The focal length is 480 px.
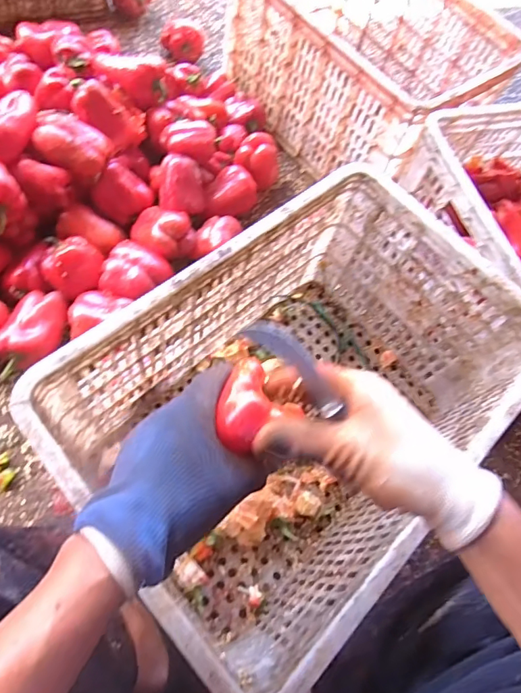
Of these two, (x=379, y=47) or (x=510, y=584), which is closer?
(x=510, y=584)

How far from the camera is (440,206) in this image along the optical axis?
2.267 feet

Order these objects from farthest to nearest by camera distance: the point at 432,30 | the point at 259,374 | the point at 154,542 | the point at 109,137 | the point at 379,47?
the point at 379,47, the point at 432,30, the point at 109,137, the point at 259,374, the point at 154,542

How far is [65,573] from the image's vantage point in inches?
11.96

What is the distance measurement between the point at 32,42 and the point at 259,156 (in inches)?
18.67

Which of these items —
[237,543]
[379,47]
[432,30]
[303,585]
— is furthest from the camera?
[379,47]

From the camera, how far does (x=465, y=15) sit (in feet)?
2.656

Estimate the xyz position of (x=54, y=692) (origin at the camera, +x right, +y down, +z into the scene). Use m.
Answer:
(-0.117, 0.195, 0.292)

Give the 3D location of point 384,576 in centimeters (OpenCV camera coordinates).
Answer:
(10.6, 19.3, 42.3)

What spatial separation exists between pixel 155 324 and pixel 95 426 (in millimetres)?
197

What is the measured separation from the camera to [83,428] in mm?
616

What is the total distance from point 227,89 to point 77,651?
97.8cm

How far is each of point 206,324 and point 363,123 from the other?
1.461 ft

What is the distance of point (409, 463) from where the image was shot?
32.0 centimetres

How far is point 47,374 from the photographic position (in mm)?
446

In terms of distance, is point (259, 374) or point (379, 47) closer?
point (259, 374)

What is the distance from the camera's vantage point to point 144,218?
78.0 cm

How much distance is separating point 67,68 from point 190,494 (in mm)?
828

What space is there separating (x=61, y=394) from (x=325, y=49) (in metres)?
0.669

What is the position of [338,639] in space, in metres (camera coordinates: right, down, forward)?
(0.063, 0.234, 0.407)

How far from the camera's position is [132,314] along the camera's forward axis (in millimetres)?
483

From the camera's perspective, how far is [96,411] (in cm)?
61.1
